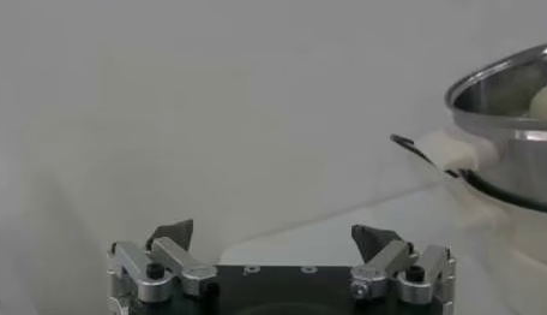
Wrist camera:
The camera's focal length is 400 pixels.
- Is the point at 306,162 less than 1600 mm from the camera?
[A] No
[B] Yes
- [B]
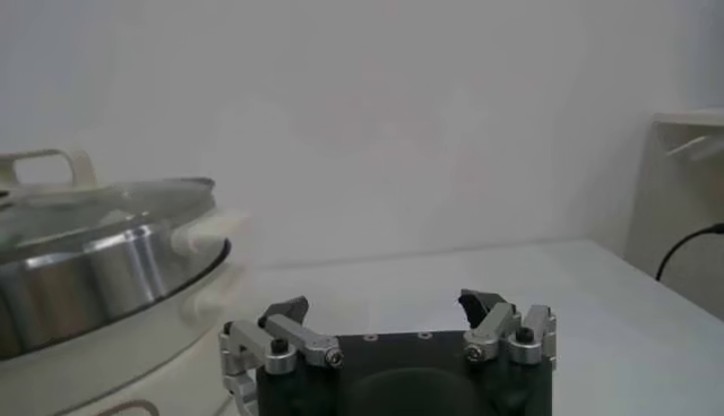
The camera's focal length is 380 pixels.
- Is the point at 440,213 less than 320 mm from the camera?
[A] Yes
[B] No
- [B]
